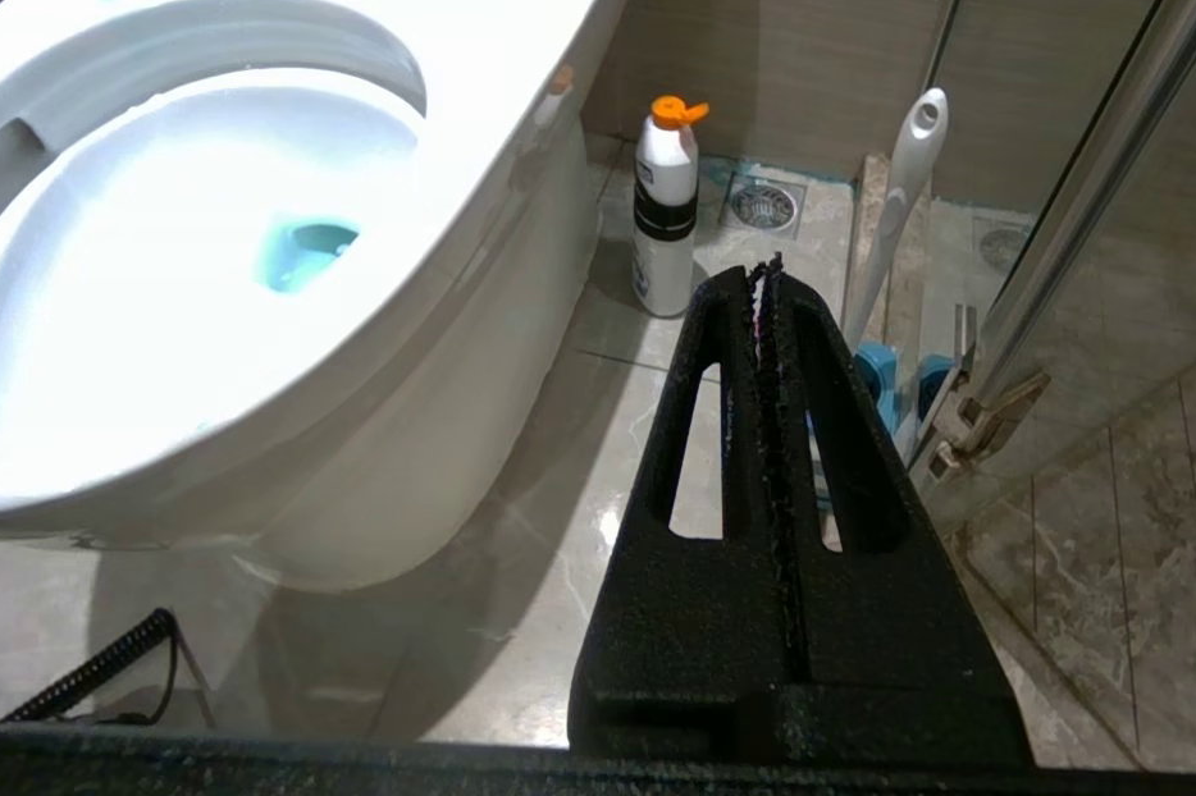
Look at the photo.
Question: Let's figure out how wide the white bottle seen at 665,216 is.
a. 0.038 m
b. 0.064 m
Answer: b. 0.064 m

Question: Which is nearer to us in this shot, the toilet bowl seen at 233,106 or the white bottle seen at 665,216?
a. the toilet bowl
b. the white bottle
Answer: a. the toilet bowl

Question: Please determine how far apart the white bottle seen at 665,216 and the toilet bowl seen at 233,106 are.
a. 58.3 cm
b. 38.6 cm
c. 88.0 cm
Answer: b. 38.6 cm

